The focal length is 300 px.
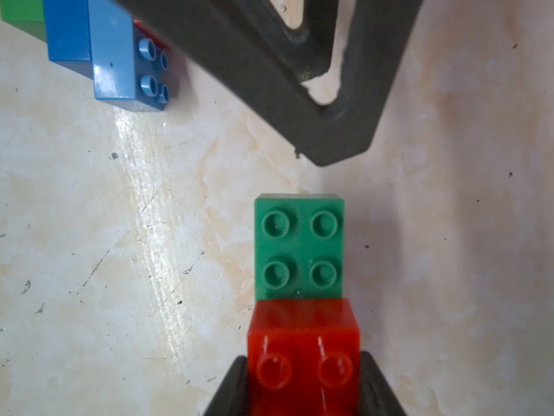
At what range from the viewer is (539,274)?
0.18 meters

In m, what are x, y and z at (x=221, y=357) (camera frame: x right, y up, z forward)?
(-0.033, -0.086, 0.193)

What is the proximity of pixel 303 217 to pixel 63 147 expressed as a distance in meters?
0.15

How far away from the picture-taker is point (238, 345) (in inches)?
7.55

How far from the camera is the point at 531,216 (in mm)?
181

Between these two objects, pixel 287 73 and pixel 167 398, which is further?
pixel 167 398

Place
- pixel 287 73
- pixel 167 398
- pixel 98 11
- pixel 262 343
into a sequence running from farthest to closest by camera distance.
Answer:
pixel 167 398 > pixel 98 11 > pixel 262 343 > pixel 287 73

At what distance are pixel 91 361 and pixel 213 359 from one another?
0.235 feet

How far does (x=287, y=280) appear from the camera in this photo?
0.10m

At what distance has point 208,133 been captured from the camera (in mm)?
178

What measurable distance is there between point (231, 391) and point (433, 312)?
0.16 m

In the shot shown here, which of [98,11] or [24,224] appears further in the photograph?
[24,224]

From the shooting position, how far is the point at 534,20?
16.8cm

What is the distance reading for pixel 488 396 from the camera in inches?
7.67

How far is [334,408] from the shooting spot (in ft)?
0.28

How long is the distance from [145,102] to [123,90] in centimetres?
1.2

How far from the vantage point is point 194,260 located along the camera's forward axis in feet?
0.61

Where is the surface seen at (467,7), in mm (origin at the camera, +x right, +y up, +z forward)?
(115, 112, 168)

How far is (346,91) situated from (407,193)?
0.13m

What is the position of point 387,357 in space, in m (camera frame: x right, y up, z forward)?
(0.073, -0.091, 0.192)

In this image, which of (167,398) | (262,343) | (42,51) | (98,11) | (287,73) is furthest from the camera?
(167,398)

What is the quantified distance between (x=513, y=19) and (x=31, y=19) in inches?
10.09

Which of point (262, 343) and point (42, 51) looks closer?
point (262, 343)
